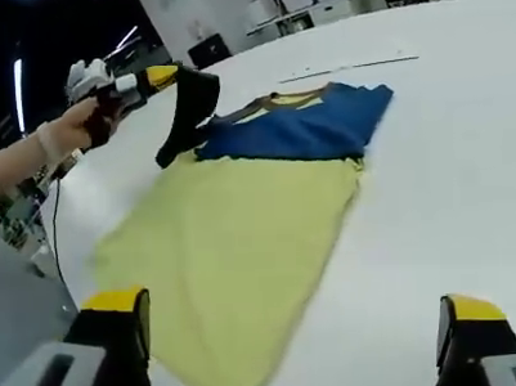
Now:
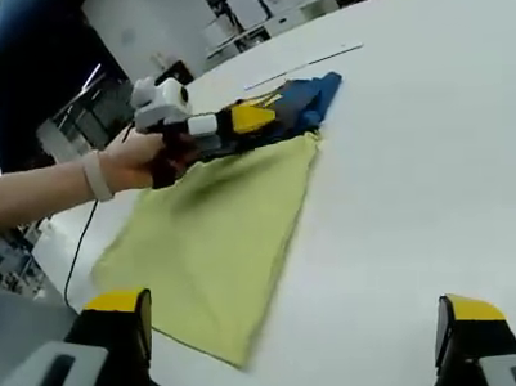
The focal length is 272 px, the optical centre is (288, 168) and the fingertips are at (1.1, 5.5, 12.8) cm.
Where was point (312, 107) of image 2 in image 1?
[357, 124]
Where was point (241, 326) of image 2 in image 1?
[245, 382]
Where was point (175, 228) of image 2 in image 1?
[184, 227]
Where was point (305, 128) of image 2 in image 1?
[347, 150]
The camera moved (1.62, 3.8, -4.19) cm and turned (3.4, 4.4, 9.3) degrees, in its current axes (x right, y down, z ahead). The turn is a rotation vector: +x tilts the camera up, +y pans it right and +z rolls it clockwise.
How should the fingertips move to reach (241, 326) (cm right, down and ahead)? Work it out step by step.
In image 1: (245, 382)
Lens distortion: too large to triangulate
Estimated depth ~ 16.5 cm
Right of the camera ~ -3.3 cm
Down from the camera ~ 11.0 cm
From the fingertips = (right, down, depth) - fingertips = (-3.3, 11.0, 16.5) - (1.1, 5.5, 12.8) = (-4.4, 5.5, 3.7) cm
Is that point where the fingertips would close? no
